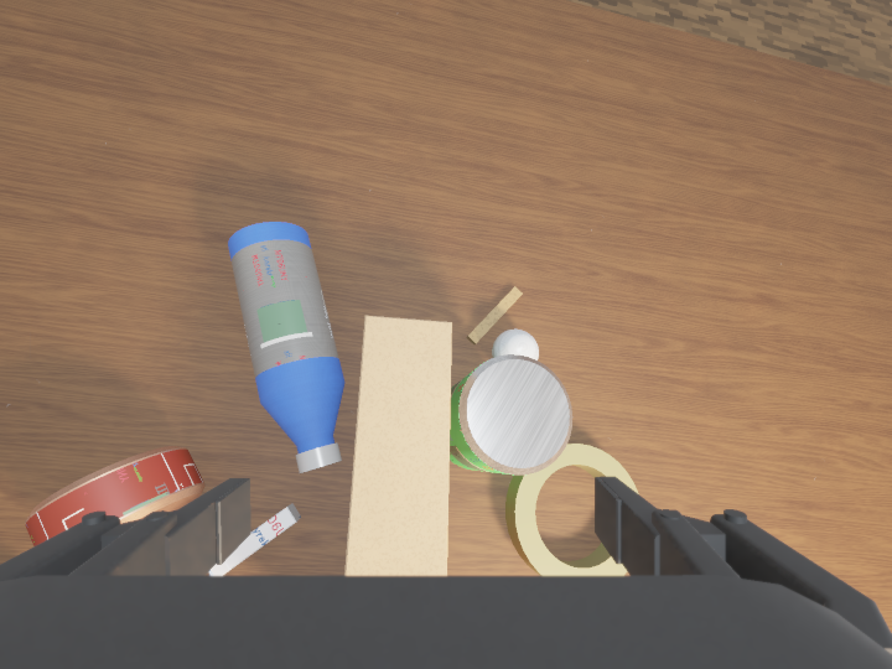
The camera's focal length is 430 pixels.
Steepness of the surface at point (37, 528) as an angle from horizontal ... 38°
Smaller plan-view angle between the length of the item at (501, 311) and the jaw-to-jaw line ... 47°
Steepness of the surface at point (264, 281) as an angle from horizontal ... 13°
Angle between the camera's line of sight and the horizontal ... 71°
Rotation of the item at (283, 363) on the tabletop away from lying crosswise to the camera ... 73°
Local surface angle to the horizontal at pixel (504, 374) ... 0°
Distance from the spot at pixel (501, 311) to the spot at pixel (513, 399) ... 14.3 centimeters
